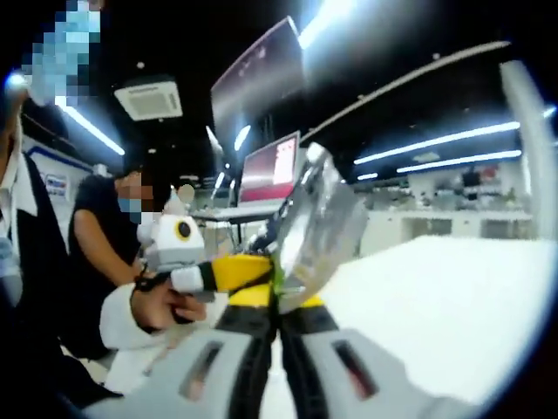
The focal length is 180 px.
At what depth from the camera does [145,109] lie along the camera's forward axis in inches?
75.20

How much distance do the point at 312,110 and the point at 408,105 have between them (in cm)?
186.9

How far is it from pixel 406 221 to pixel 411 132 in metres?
2.54

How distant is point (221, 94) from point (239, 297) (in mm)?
953

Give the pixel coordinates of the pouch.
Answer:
[318,236]

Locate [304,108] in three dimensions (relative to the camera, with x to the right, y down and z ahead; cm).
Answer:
(50.9, -185.1, 306.6)

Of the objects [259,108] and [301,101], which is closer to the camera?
[259,108]

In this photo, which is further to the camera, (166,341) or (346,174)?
(346,174)

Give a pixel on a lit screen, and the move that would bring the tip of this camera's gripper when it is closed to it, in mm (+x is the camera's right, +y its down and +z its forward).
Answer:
[271,170], offset (-33, -185, 517)

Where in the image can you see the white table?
[435,305]

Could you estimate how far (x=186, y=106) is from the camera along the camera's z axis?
7.788ft

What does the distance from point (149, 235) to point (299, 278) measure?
0.21 metres

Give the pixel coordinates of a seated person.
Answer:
(105, 236)

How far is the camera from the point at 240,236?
4.714 ft

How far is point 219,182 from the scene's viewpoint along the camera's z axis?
523.7cm

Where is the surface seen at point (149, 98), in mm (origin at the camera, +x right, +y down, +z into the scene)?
(-1746, -1482, 1696)

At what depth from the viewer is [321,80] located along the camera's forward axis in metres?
2.20

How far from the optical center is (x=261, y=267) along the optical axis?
13.7 cm

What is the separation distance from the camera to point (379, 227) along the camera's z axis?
7.596ft

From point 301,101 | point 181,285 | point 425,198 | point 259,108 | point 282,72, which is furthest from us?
point 425,198

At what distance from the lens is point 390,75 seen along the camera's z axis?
1.71 meters
